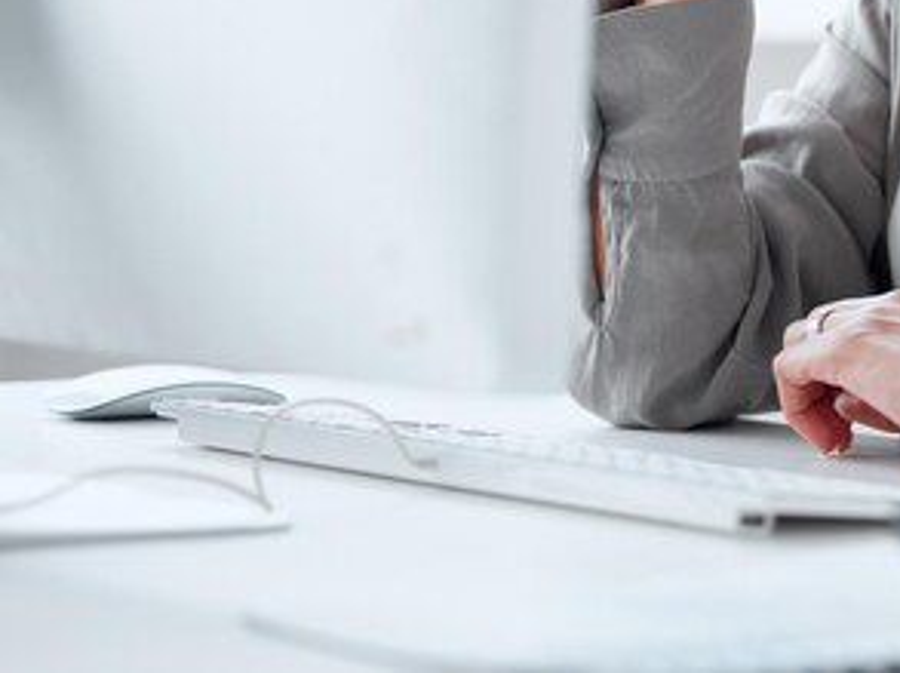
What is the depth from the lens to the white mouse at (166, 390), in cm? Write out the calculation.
Edge pixels: (48, 407), (274, 387)
Physical size across the line of sight ≈ 10.8 cm
Apparent size = √((274 − 48)² + (407 − 387)²) = 227 px
Focal length ≈ 4320 px
Distance = focal length × physical size ÷ apparent size = 4320 × 10.8 ÷ 227 = 205.5 cm
